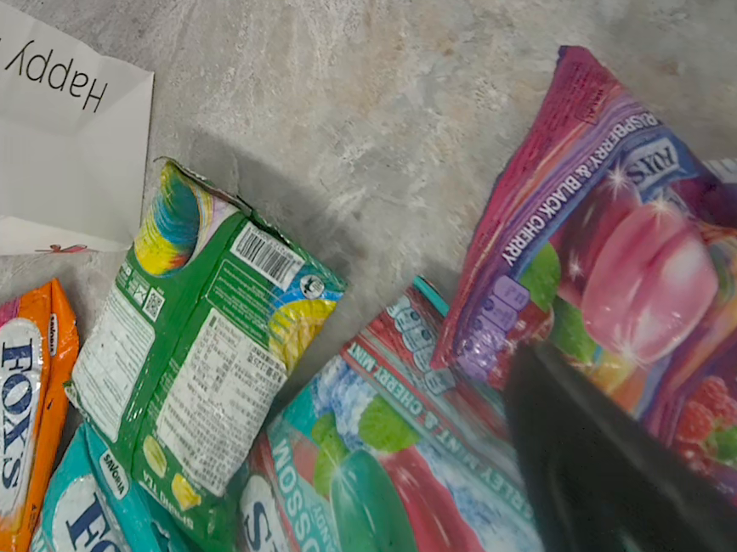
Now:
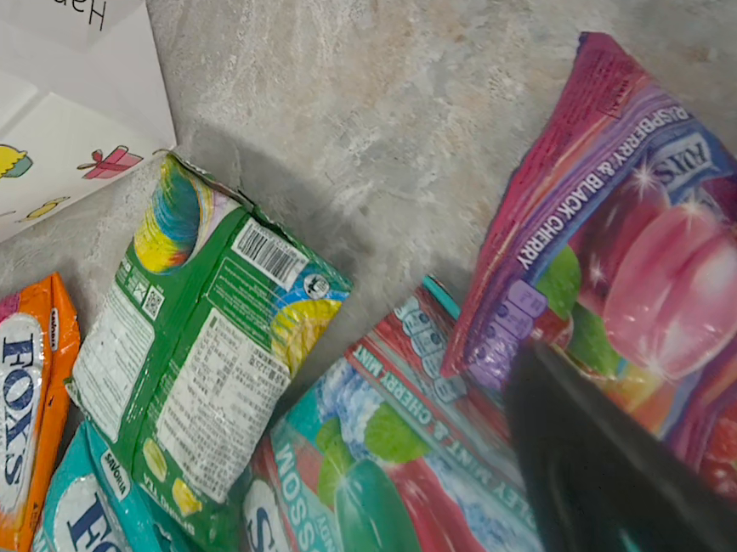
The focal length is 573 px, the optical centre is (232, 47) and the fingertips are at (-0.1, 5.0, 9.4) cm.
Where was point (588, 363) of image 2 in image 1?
[568, 352]
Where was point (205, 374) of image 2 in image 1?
[205, 372]
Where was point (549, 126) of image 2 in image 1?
[531, 133]
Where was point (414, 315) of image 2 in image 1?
[405, 313]
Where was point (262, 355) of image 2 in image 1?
[260, 352]
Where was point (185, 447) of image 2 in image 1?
[185, 443]
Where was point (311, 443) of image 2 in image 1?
[307, 437]
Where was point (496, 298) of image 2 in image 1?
[483, 293]
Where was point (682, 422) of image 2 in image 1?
[653, 405]
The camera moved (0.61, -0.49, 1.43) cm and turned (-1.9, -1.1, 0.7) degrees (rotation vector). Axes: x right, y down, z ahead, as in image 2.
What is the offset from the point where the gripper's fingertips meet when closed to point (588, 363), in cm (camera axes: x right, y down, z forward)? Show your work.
In image 1: (568, 352)
Lens distortion: small
With the camera's turn undone = (568, 352) rotated by (1.9, 1.1, -0.7) degrees = (581, 327)
Disparity in y = 327 - 363 = -36 px
Pixels from centre = 327 - 47 = 280 px
Depth = (focal length * move down - pixels from centre * move ahead) / disparity = (573 * (-0.49) - 280 * 1.43) / (-36) = (-280.77 - 400.4) / (-36) = -681.17 / (-36) = 18.9 cm
Right of the camera ~ 11.9 cm
Down from the camera ~ 9.8 cm
Offset = (right, down, depth) - fingertips = (11.9, 9.8, 18.9) - (-0.1, 5.0, 9.4) = (12.0, 4.8, 9.5) cm
Between the fingers? no
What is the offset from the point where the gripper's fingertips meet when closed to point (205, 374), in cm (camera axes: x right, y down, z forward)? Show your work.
In image 1: (205, 372)
Lens distortion: small
With the camera's turn undone = (205, 372) rotated by (1.9, 1.1, -0.7) degrees = (220, 347)
Disparity in y = 347 - 374 = -27 px
Pixels from centre = 347 - 47 = 300 px
Depth = (focal length * move down - pixels from centre * move ahead) / disparity = (573 * (-0.49) - 300 * 1.43) / (-27) = (-280.77 - 429) / (-27) = -709.77 / (-27) = 26.3 cm
Right of the camera ~ -1.2 cm
Down from the camera ~ 14.1 cm
Offset = (right, down, depth) - fingertips = (-1.2, 14.1, 26.3) - (-0.1, 5.0, 9.4) = (-1.1, 9.1, 16.9) cm
Between the fingers? no
